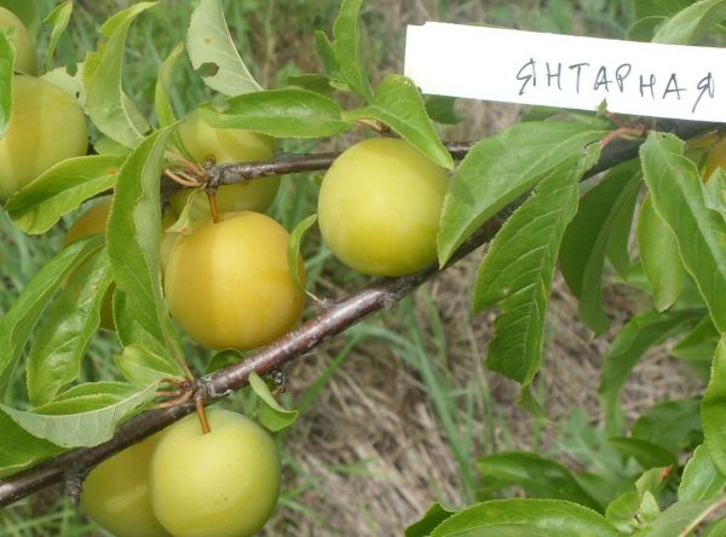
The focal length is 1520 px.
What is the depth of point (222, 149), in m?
0.447
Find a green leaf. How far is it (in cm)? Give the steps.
Position in the image: (526, 269)
Endpoints: (497, 370), (565, 160)
Size in the image = sqrt((565 - 497)**2 + (370 - 160)**2) = 221 px
Actual size ~ 6.0 cm
Distance = focal length * actual size / size in the image = 1520 * 6.0 / 221 = 41.3 cm
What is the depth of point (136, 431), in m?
0.422
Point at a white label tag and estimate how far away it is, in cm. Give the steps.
Position in the image: (568, 70)
Endpoints: (405, 53), (725, 87)
Size in the image = sqrt((725 - 405)**2 + (87 - 53)**2) = 322 px
Actual size ~ 8.8 cm
Distance = focal length * actual size / size in the image = 1520 * 8.8 / 322 = 41.5 cm
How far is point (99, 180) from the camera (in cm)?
41.9
